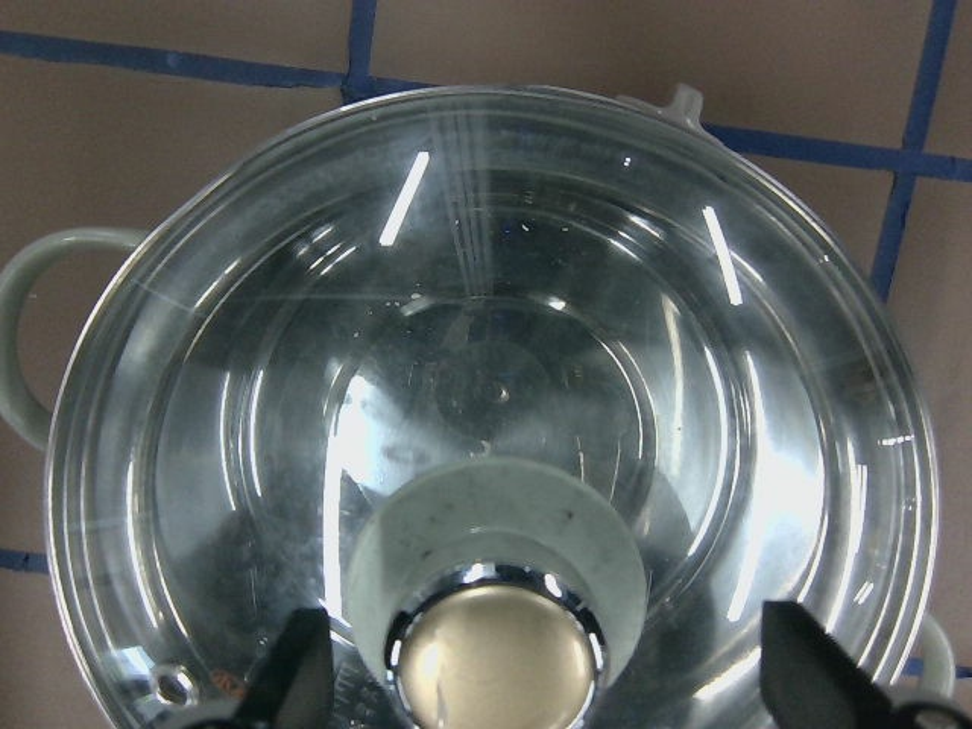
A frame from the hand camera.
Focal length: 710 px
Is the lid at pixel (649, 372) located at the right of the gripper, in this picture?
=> Yep
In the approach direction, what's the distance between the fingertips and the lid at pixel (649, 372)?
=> 4.7 inches
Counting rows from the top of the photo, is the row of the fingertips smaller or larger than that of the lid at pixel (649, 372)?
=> Larger
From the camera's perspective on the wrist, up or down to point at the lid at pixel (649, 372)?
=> Up
